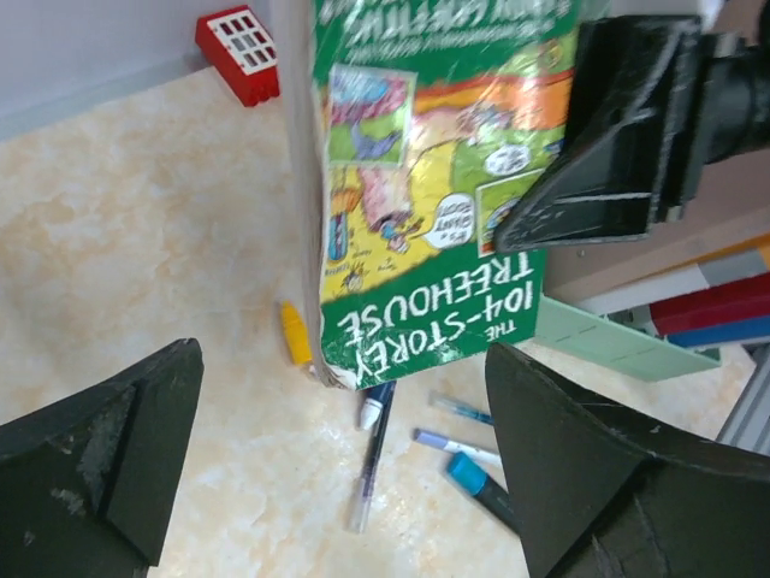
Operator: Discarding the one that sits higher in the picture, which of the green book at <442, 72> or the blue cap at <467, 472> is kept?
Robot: the blue cap
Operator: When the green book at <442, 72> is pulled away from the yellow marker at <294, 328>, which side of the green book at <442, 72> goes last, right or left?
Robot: left
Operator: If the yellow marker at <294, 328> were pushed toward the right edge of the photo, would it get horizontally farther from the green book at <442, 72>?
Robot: no
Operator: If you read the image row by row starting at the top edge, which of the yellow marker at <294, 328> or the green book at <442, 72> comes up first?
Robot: the green book
